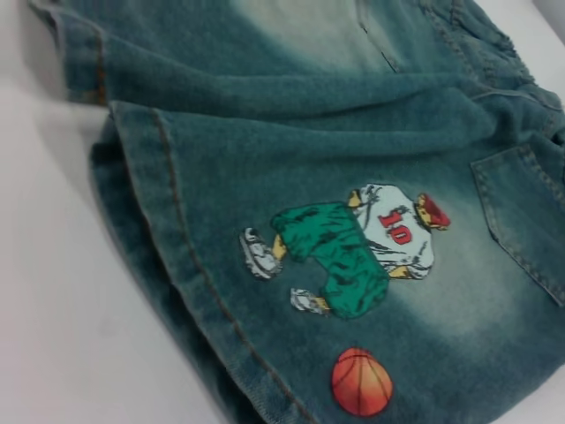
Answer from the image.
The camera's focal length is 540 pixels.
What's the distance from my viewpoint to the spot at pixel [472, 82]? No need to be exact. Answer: 15 inches
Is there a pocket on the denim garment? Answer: Yes, the denim garment has a pocket.
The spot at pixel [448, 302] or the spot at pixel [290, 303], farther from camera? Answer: the spot at pixel [448, 302]
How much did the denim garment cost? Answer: I can't tell from the photo what the garment cost.
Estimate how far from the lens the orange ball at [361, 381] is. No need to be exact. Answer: 9 inches
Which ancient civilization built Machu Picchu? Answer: The Inca
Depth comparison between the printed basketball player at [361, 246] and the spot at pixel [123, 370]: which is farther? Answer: the printed basketball player at [361, 246]
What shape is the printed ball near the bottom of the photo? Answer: Round, slightly oval
